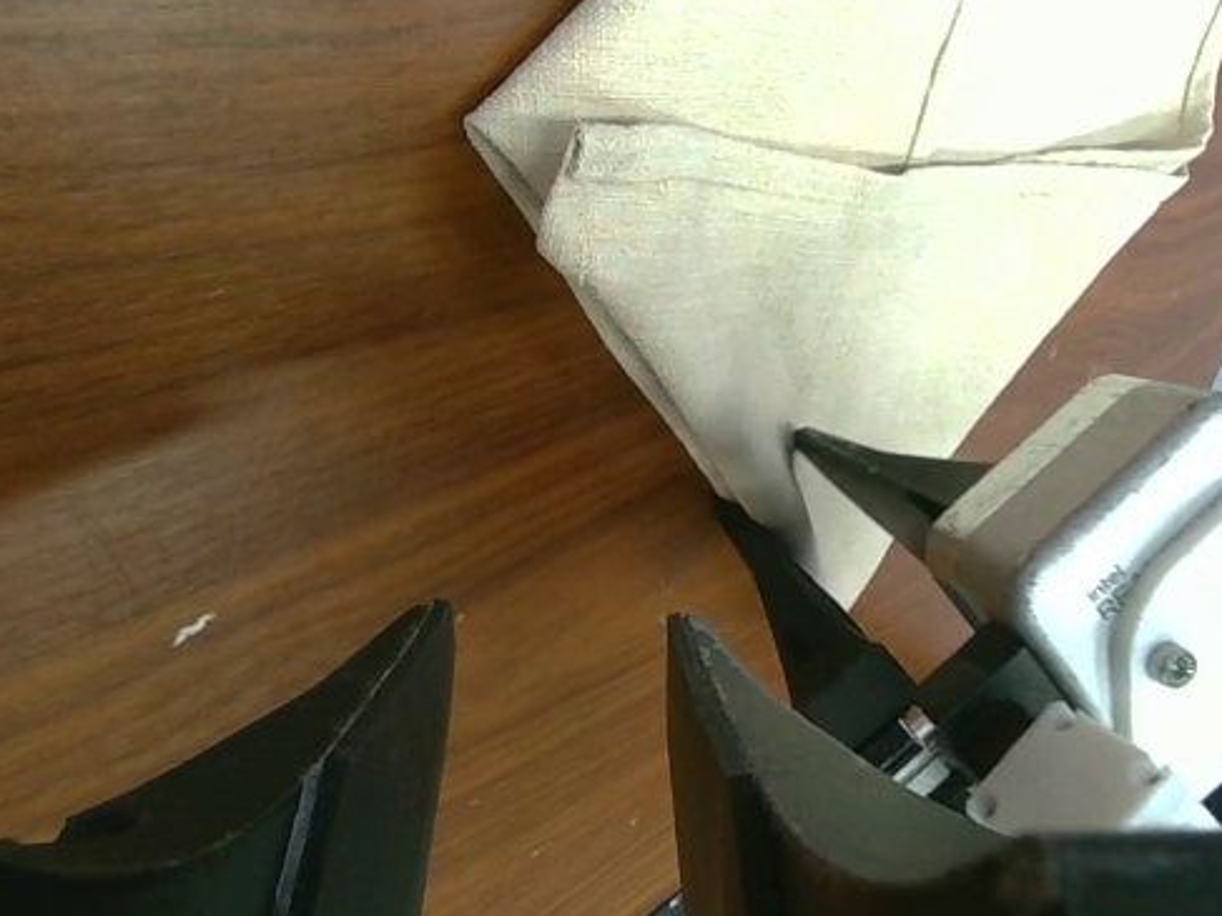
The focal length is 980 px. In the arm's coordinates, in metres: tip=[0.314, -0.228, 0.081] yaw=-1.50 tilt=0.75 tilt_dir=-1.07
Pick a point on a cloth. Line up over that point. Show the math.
Cloth: pixel (826, 156)
Where the gripper would land: (339, 447)
Error right in the image: about 0.137 m
Error up in the image: about 0.036 m
Image right, in the arm's axes = (cos(yaw), sin(yaw)) = (cos(-1.50), sin(-1.50)) = (0.071, -0.997)
Image up, in the arm's axes = (-sin(yaw), cos(yaw)) = (0.997, 0.071)
Move = error right * image right + error up * image up = 0.137 * (0.071, -0.997) + 0.036 * (0.997, 0.071) = (0.046, -0.134) m
Goal = tip + move = (0.314, -0.228) + (0.046, -0.134) = (0.360, -0.362) m
Length of the move = sqrt(0.046^2 + (-0.134)^2) = 0.142 m
Lined up already (within 0.02 m)? 0.142 >= 0.02, so no
